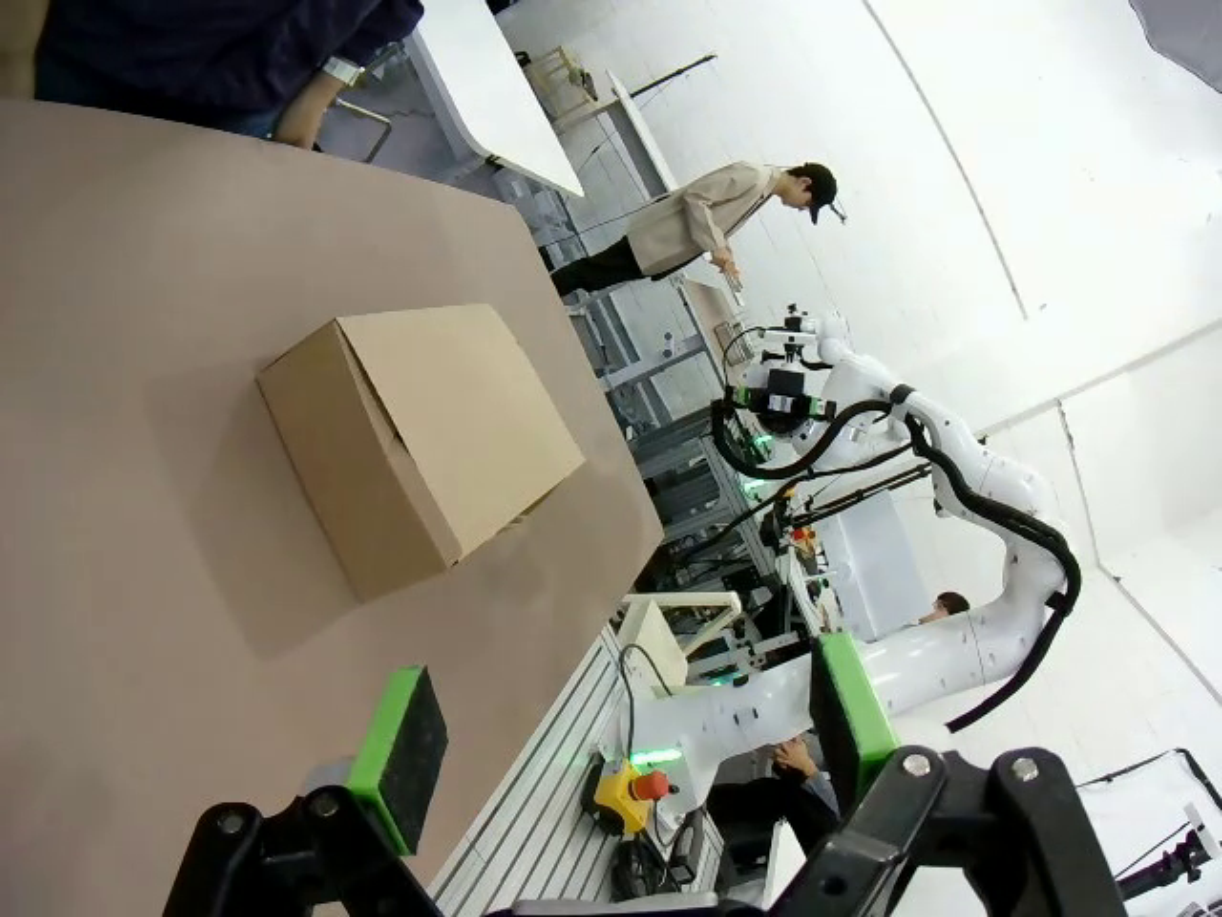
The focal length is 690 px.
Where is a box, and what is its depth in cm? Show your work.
Pixel: (422, 428)
Opposite edges: (364, 315), (478, 542)
Size in pixels = √((478 - 364)² + (542 - 315)²) = 254 px
True size ≈ 17.4 cm
Depth = focal length · true size / size in pixels = 690 · 17.4 / 254 = 47.3 cm
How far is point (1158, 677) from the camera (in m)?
2.587
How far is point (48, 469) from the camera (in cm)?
27.6
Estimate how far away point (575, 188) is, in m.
1.472
